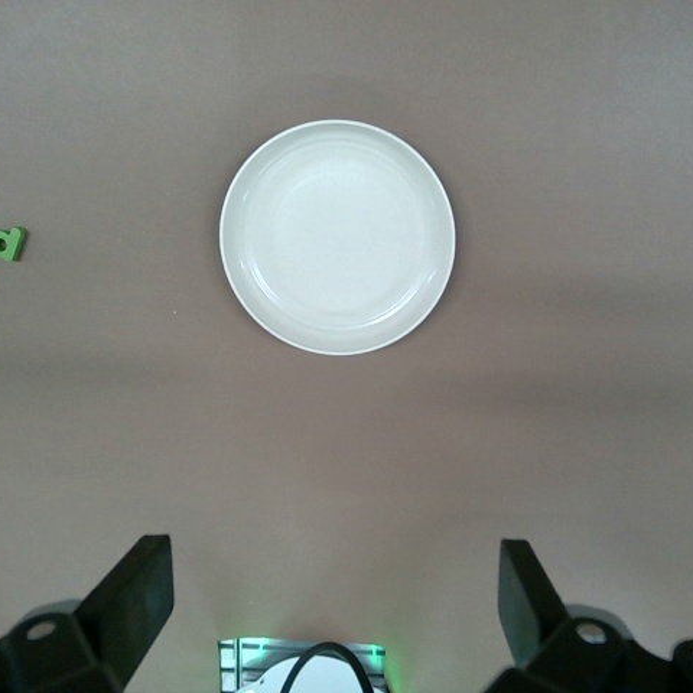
How wide should I open the fingers to get around the beige plate at pixel (340,236)? Answer in centimeters. Just the number.
=> 19.8
How far is the beige plate at pixel (340,236) from where the picture was taken? Answer in centimeters. Just the number.
=> 48.5
